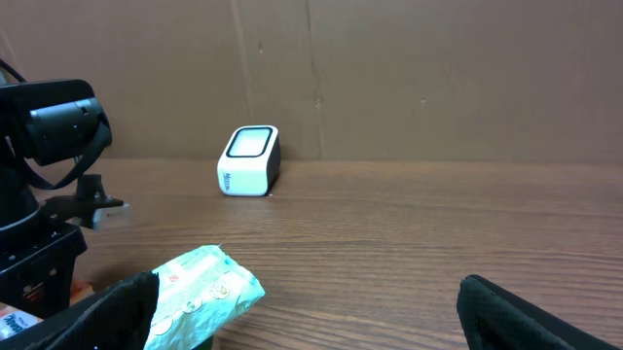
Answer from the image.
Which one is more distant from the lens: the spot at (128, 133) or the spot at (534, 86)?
spot at (128, 133)
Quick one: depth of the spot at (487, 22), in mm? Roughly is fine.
478
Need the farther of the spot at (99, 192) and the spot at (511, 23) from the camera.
spot at (511, 23)
